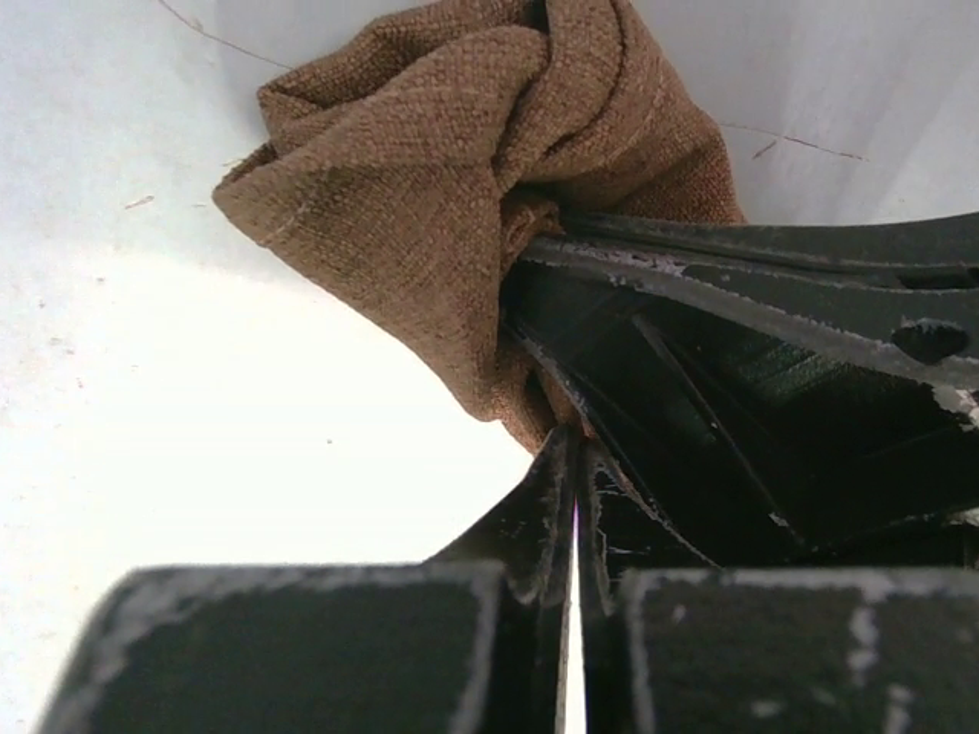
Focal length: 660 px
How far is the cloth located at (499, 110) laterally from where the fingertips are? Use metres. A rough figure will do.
0.01 metres left
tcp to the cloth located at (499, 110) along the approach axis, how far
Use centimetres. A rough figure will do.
1 centimetre
